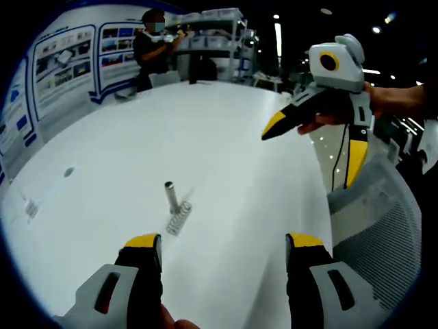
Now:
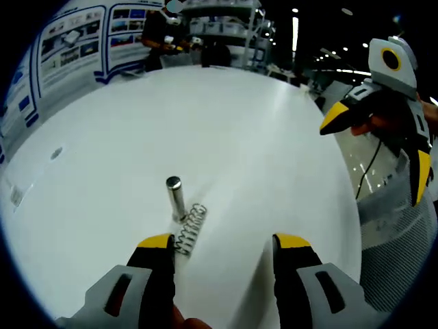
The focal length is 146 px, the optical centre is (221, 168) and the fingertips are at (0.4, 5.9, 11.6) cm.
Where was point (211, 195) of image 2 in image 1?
[197, 195]
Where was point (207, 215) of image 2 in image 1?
[192, 210]
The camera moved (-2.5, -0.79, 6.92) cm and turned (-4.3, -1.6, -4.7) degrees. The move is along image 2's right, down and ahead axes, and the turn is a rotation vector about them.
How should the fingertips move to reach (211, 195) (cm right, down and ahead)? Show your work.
Same point in image 1: (197, 195)
Lens distortion: small
Corrected for the turn = (197, 195) rotated by (4.3, 1.6, 4.7) degrees = (200, 182)
Shift in y = 182 − 195 = -13 px
Pixels from centre = 182 − 168 = 14 px
Depth = (focal length × move down − pixels from centre × move ahead) / shift = (146 × (-0.79) − 14 × 6.92) / (-13) = (-115.34 − 96.88) / (-13) = -212.22 / (-13) = 16.3 cm
Right of the camera = (x − centre x) × depth / focal length = (211 − 221) × 16.3 / 146 = -1.1 cm
Down from the camera = (y − centre y) × depth / focal length = (195 − 168) × 16.3 / 146 = 3.0 cm
From the fingertips = (right, down, depth) − fingertips = (-1.1, 3.0, 16.3) − (0.4, 5.9, 11.6) = (-1.5, -2.9, 4.7) cm
Would closing now pinch that exact spot? no
